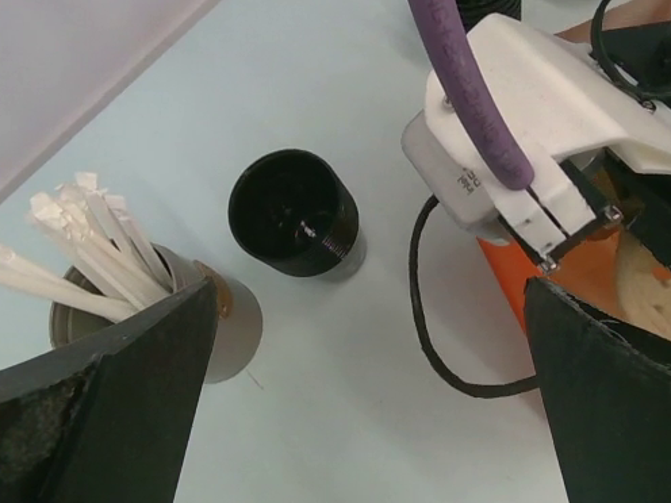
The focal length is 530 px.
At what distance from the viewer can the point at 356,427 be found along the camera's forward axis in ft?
1.57

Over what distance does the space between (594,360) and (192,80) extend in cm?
62.2

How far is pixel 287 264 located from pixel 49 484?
0.32 m

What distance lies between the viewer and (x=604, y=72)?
147 mm

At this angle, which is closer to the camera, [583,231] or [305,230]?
[583,231]

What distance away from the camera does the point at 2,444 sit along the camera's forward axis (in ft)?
0.22

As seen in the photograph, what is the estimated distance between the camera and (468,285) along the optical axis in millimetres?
482

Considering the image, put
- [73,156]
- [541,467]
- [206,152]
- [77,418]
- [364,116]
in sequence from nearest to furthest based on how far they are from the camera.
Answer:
[77,418] < [541,467] < [364,116] < [206,152] < [73,156]

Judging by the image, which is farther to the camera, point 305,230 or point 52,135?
point 52,135

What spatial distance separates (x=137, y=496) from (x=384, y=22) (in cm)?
57.5

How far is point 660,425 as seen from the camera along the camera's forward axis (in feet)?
0.25

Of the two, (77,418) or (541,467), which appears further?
(541,467)

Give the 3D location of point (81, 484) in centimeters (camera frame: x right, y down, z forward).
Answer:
(-3.9, 3.6, 8.6)

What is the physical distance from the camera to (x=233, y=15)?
0.65 metres

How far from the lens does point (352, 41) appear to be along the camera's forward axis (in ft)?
1.93

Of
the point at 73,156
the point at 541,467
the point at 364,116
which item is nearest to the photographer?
the point at 541,467

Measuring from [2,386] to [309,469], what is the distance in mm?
435

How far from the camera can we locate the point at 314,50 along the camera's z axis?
599 mm

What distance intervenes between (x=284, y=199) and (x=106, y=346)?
14.02 inches

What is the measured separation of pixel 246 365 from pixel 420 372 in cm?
16.7

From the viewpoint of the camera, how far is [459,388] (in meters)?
0.46

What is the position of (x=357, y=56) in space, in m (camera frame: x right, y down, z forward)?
(0.025, -0.218, 0.580)

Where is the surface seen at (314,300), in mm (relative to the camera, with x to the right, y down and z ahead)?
(-19, 47, 519)
